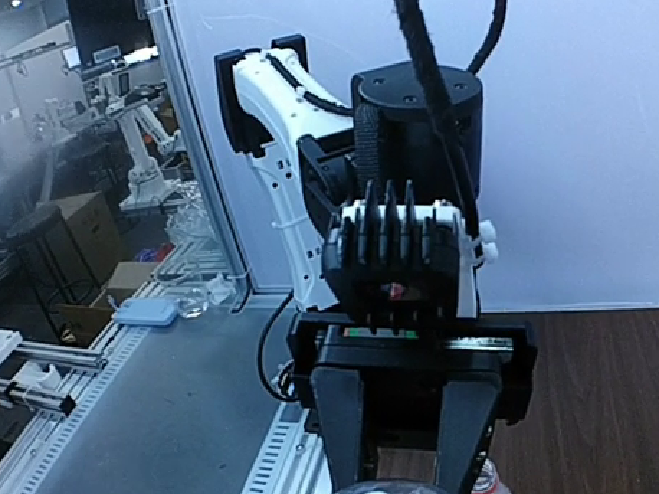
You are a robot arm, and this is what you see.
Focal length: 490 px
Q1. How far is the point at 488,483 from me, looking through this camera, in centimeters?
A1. 32.1 cm

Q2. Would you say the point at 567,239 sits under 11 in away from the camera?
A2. No

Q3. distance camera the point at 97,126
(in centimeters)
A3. 360.2 cm

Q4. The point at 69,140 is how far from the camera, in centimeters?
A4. 335.0 cm

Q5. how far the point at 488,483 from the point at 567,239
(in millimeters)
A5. 467 mm

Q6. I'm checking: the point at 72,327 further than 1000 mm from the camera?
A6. Yes

